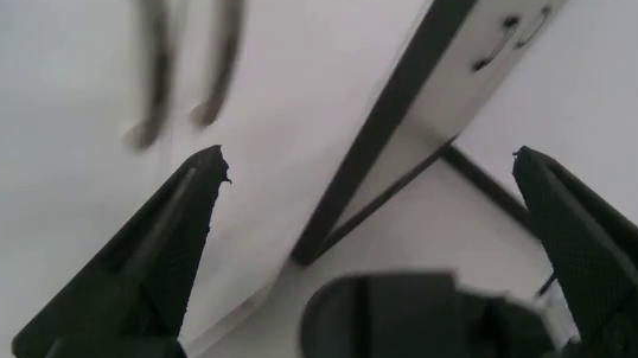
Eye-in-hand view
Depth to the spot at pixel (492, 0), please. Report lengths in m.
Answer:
0.473 metres
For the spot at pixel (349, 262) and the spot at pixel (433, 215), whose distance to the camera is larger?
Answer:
The spot at pixel (433, 215)
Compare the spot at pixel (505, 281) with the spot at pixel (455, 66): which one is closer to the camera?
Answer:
The spot at pixel (455, 66)
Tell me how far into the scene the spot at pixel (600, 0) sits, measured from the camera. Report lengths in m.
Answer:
0.779 metres
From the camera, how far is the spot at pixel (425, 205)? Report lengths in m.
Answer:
1.069 metres
